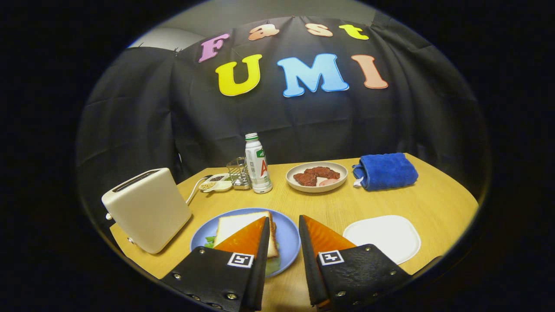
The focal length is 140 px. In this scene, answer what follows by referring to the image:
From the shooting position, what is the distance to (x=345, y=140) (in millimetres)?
659

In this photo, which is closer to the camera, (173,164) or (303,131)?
(303,131)

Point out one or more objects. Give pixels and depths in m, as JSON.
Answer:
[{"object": "blue plate", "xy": [288, 234], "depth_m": 0.220}]

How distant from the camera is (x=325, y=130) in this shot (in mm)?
668

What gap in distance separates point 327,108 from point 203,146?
2.519 ft

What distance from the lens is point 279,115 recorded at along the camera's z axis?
698mm

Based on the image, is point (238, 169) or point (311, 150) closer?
point (238, 169)

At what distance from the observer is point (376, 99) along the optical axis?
563 millimetres

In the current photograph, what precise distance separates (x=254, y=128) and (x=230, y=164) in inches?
13.66

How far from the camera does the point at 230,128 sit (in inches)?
29.51

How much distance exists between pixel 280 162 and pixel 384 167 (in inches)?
20.95

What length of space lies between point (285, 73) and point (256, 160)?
0.59 m

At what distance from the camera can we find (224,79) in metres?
0.69

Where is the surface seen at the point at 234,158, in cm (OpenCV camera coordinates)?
(-27.7, 0.3, 78.8)

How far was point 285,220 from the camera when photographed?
0.812ft

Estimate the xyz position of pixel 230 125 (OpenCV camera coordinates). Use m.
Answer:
(-0.293, -0.220, 0.744)

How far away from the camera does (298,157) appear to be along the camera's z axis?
2.403ft

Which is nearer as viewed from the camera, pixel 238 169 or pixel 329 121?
pixel 238 169
